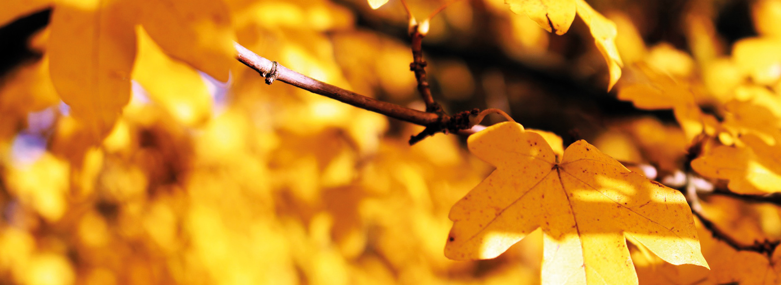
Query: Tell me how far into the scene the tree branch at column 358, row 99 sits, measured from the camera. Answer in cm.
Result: about 11.1 centimetres
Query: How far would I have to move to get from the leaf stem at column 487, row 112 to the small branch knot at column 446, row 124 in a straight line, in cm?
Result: about 1.3 centimetres
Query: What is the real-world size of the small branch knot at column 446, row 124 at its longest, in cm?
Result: about 2.0 centimetres
